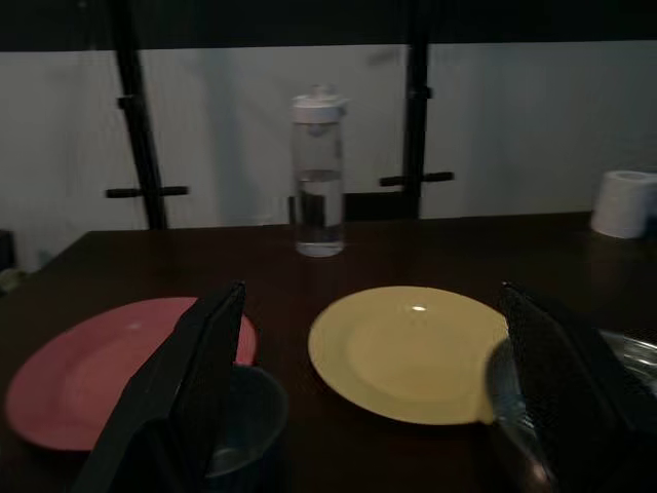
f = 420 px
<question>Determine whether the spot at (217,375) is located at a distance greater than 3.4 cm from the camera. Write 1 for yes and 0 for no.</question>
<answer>1</answer>
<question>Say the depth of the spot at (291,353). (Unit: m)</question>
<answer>Approximately 0.407 m</answer>
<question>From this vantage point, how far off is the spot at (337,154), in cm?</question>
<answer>Approximately 56.9 cm</answer>
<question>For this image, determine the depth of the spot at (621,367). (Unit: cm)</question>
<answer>Approximately 7.5 cm</answer>
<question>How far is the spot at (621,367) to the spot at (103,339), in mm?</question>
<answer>Approximately 458 mm</answer>
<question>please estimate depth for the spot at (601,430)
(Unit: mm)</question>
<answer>Approximately 69 mm</answer>
